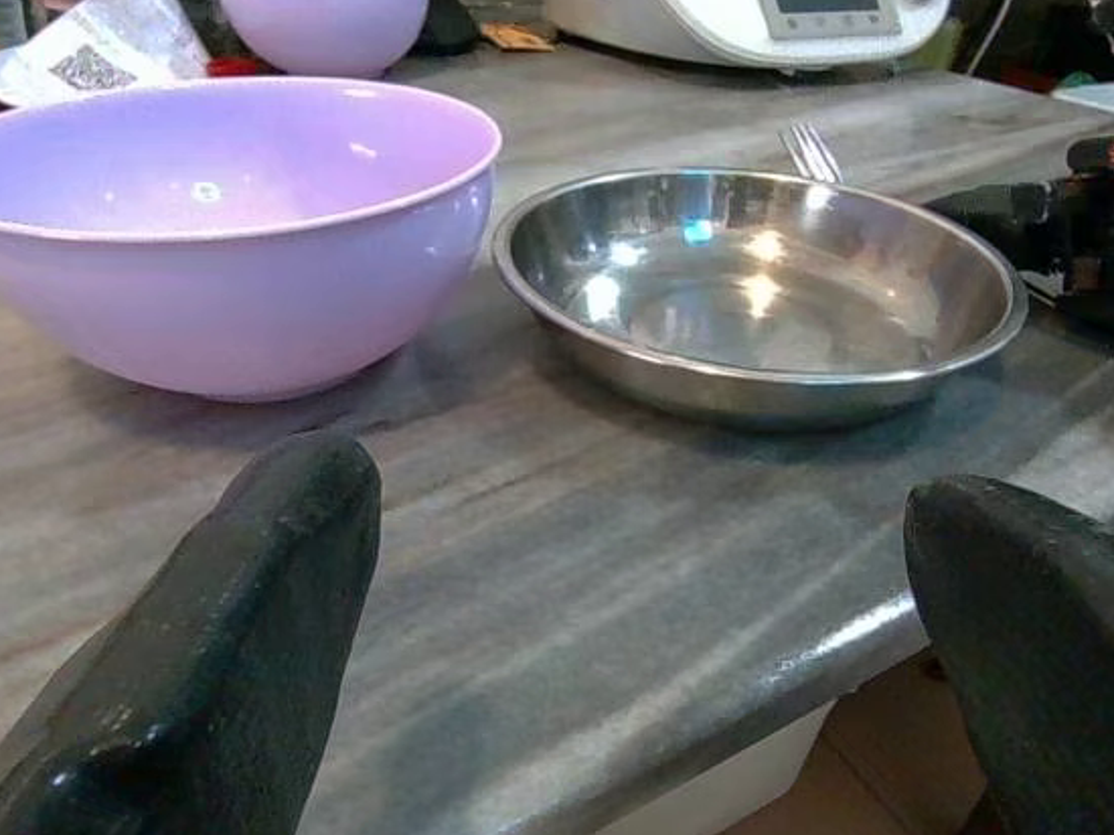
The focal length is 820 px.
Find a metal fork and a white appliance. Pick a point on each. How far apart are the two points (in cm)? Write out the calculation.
Metal fork: pixel (811, 157), depth: about 44.3 cm
White appliance: pixel (744, 11), depth: about 55.3 cm
Gap in the image plane: about 13.8 cm
Depth gap = 55.3 - 44.3 = 11.0 cm
Total distance = sqrt(gap in the image plane^2 + depth gap^2) = sqrt(13.8^2 + 11.0^2) = 17.6 cm
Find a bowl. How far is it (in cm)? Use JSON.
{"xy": [240, 238], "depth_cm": 16.8}
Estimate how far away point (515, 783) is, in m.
0.141
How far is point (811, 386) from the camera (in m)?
0.199
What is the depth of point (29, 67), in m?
0.456
